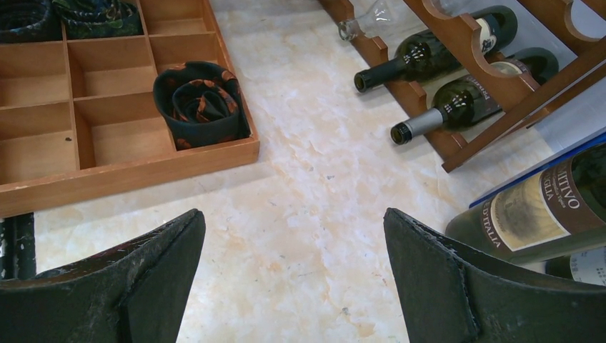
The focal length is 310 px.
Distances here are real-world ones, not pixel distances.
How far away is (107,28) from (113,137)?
12.5cm

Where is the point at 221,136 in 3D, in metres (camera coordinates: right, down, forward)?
(-0.083, -0.038, 0.316)

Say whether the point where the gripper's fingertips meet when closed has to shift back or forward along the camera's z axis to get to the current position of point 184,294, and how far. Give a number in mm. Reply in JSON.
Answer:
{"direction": "back", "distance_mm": 27}

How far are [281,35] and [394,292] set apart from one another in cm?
40.3

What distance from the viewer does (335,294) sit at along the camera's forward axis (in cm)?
32.6

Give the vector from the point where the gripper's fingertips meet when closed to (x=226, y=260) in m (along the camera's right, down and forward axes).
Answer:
(-0.075, 0.069, 0.169)

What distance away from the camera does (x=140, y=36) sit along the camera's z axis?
14.34 inches

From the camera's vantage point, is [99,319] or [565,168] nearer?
[99,319]

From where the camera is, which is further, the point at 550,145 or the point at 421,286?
the point at 550,145

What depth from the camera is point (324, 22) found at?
0.523 meters

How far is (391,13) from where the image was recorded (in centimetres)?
48.4

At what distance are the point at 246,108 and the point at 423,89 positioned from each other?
0.255 m

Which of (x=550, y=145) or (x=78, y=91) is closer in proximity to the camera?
(x=78, y=91)

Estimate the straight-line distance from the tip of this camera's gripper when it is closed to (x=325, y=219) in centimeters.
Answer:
21.8

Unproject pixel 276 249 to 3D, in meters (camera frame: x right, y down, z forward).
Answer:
(-0.028, 0.082, 0.334)

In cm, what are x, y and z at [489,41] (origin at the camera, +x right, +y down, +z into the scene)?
(28.3, -20.2, 46.5)

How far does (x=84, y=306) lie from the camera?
0.065m

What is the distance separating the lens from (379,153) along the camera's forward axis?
42.3 centimetres

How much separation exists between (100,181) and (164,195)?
0.062 meters

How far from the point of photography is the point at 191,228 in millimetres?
128

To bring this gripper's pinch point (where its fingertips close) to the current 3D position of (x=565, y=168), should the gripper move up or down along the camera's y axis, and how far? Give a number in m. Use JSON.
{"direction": "up", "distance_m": 0.025}

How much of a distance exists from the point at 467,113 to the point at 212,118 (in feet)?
1.091

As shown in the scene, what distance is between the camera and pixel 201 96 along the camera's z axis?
0.336m

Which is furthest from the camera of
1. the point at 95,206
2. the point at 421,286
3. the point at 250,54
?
the point at 250,54

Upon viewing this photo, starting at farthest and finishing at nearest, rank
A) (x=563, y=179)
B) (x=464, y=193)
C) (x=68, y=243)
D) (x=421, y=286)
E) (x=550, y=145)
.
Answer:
(x=550, y=145) → (x=464, y=193) → (x=68, y=243) → (x=563, y=179) → (x=421, y=286)

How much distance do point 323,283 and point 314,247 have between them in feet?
0.127

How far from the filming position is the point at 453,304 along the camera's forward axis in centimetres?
8.3
